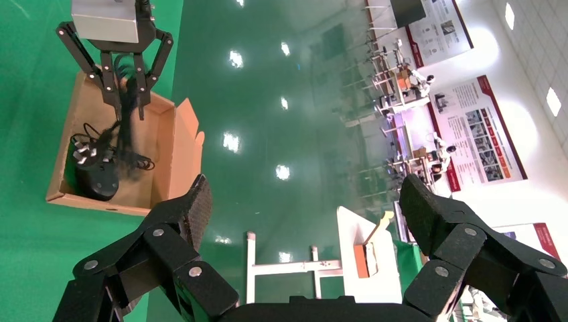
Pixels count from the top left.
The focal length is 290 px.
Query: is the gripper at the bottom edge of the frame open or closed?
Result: It's open, with its two black fingers spread wide apart.
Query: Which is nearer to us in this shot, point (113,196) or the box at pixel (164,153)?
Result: Point (113,196)
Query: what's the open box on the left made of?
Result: It looks like brown cardboard.
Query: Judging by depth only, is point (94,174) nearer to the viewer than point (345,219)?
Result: Yes
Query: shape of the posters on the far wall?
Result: Rectangular
